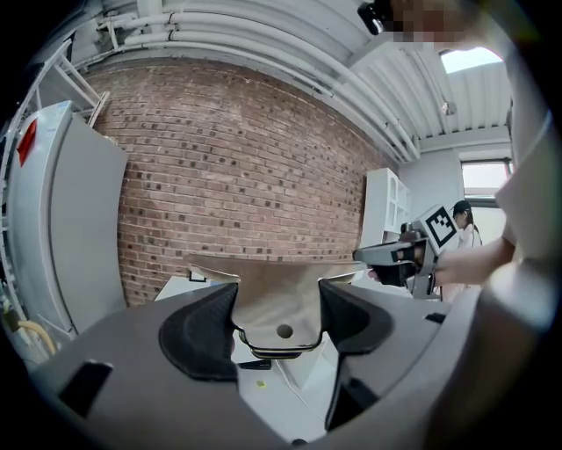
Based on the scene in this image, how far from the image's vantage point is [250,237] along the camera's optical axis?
2.986ft

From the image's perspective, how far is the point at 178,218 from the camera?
0.704 metres

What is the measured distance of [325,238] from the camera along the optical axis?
119.8 cm

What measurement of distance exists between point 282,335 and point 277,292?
0.091ft

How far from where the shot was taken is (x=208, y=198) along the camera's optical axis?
2.537 feet

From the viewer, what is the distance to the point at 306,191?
107.2 centimetres

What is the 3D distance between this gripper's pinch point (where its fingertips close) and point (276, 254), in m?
0.914

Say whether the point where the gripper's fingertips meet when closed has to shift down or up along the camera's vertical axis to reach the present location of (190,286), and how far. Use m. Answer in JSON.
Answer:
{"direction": "down", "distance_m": 0.329}

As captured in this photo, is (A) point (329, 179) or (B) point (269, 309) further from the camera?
(A) point (329, 179)

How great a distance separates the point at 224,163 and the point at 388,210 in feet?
5.000

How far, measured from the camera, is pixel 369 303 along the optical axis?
0.051 m

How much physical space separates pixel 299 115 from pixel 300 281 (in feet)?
4.421

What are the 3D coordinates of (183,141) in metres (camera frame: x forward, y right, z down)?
(0.661, -0.629, -0.519)

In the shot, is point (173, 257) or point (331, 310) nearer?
point (331, 310)

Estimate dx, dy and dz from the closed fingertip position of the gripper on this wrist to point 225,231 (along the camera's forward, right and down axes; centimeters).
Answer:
(72.5, -37.5, 0.7)

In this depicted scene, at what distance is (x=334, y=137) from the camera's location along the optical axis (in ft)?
3.847

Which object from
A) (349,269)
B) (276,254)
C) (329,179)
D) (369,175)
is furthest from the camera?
(369,175)

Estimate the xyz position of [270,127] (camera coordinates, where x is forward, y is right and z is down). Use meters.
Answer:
(0.893, -0.083, -0.729)

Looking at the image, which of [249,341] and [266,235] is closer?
[249,341]

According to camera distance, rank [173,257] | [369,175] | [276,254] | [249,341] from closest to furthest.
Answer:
[249,341], [173,257], [276,254], [369,175]

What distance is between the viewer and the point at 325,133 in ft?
3.677

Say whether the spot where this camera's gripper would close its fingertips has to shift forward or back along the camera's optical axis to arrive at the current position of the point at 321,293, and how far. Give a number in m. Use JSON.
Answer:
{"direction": "back", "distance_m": 0.028}

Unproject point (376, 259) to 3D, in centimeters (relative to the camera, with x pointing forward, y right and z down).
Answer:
(21.0, 17.7, 6.9)

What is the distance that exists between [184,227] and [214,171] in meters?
0.400

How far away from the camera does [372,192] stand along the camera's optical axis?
1272 mm

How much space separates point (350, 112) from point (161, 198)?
1.942m

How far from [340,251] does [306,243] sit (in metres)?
0.473
